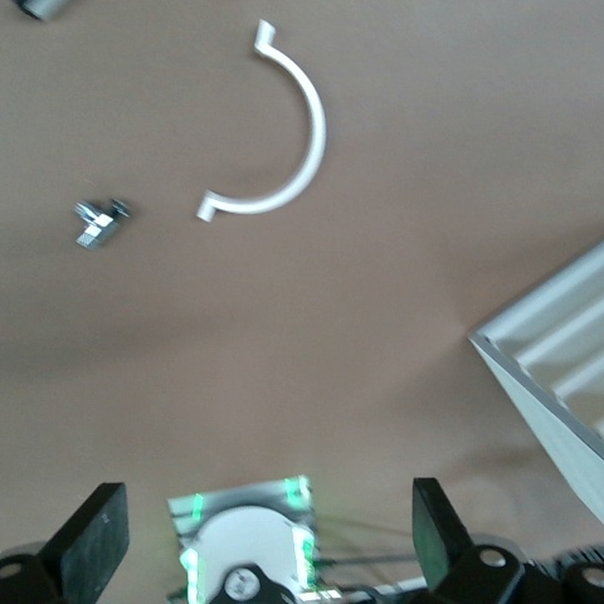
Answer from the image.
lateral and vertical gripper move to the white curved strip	left: 8.1 centimetres, up: 14.0 centimetres
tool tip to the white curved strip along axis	34.9 centimetres
